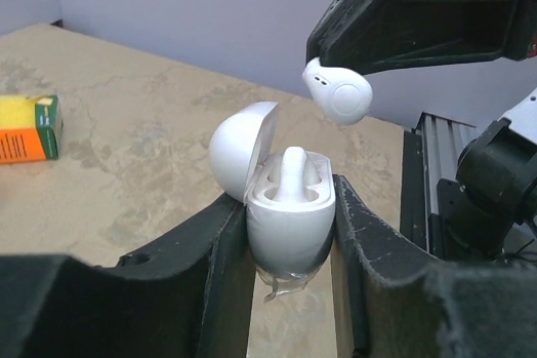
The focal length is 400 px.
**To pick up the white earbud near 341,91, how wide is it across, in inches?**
0.6 in, roughly.

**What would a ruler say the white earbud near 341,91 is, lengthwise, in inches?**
I'd put the white earbud near 341,91 at 1.0 in.

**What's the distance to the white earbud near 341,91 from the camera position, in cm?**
11.7 cm from the camera.

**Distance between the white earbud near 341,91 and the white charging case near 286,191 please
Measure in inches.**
Somewhere around 1.3 in.

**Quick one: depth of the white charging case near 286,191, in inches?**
4.2 in.

